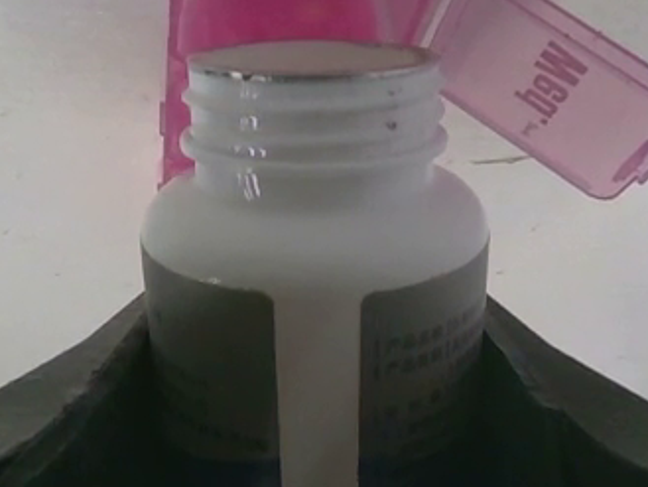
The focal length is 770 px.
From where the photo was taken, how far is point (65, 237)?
0.731 ft

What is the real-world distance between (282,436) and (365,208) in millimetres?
31

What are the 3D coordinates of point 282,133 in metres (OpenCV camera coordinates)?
(-0.005, -0.013, 0.089)

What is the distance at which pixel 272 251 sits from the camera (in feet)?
0.297

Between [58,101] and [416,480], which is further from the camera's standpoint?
[58,101]

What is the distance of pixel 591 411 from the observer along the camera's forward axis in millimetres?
82

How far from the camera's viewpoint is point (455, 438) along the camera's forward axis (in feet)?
0.356

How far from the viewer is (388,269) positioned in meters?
0.092

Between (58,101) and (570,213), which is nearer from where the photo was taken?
(58,101)

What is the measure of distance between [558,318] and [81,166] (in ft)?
0.792

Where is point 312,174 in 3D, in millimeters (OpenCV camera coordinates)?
(-1, -8, 91)

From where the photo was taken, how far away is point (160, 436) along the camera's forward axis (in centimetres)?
10.9

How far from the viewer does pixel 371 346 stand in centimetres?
9.4

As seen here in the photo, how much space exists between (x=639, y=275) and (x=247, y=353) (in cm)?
25.5

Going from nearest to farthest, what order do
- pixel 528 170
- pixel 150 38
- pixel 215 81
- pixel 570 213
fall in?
pixel 215 81
pixel 150 38
pixel 528 170
pixel 570 213

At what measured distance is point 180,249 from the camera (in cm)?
9.5

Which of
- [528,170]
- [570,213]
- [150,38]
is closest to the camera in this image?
[150,38]

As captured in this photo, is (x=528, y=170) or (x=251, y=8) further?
(x=528, y=170)

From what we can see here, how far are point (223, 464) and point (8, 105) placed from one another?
99 millimetres

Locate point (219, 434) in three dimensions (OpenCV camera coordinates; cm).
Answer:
(-1.4, 2.5, 10.1)

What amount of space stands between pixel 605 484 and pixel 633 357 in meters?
0.413

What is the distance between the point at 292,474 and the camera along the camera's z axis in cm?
10.1

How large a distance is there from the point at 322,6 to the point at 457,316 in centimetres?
4.6
